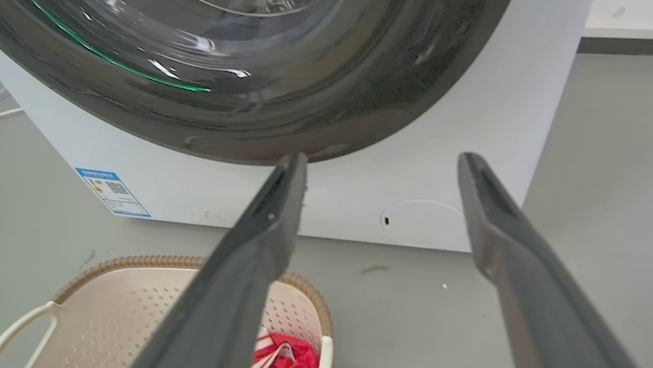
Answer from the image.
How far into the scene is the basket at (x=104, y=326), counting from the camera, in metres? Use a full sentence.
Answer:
Measured from the camera, the basket at (x=104, y=326) is 0.502 m away.
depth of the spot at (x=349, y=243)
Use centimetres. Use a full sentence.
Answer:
The spot at (x=349, y=243) sits 62.8 cm from the camera.
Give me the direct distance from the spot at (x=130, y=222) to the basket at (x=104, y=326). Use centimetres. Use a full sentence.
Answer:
The Euclidean distance from the spot at (x=130, y=222) to the basket at (x=104, y=326) measures 26.5 cm.
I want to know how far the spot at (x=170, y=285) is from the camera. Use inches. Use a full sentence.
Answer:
The spot at (x=170, y=285) appears at a camera distance of 19.9 in.
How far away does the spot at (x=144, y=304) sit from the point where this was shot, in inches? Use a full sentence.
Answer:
Along the camera's viewing axis, the spot at (x=144, y=304) is 20.5 in out.
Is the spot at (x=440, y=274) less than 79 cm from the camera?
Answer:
yes
